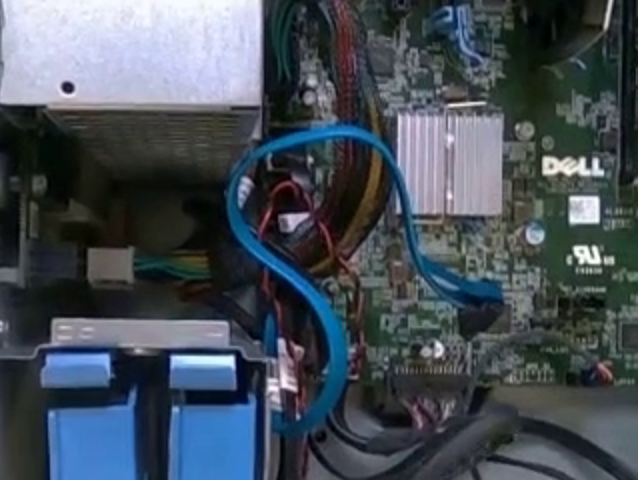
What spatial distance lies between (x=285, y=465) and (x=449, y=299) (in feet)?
0.362

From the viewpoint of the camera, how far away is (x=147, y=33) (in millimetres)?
184

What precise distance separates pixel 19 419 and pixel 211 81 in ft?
0.329

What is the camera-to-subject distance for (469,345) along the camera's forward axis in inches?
13.53

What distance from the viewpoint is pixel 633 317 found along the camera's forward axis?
357 mm

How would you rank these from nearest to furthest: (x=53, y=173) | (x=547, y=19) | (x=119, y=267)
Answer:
(x=53, y=173)
(x=119, y=267)
(x=547, y=19)

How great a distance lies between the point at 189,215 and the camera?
31.6cm

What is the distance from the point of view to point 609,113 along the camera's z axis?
0.358 metres

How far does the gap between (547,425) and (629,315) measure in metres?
0.058

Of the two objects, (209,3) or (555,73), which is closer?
(209,3)

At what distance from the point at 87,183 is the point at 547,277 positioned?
203 millimetres

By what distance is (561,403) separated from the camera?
361 millimetres

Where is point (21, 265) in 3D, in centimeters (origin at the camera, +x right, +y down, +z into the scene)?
(-7.6, 0.6, 19.5)

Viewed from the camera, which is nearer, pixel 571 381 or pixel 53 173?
pixel 53 173

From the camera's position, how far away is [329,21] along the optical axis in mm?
269

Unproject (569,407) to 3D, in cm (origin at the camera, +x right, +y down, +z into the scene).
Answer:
(10.8, 7.4, 36.2)

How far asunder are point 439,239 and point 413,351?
0.157ft

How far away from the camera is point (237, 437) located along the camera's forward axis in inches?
7.53

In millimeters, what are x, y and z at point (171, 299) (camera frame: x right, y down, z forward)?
(-53, 21, 281)

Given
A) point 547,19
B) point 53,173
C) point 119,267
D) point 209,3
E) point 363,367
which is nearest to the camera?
point 209,3

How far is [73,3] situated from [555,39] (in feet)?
0.619

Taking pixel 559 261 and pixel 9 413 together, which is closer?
pixel 9 413

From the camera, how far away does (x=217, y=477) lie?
0.190 metres
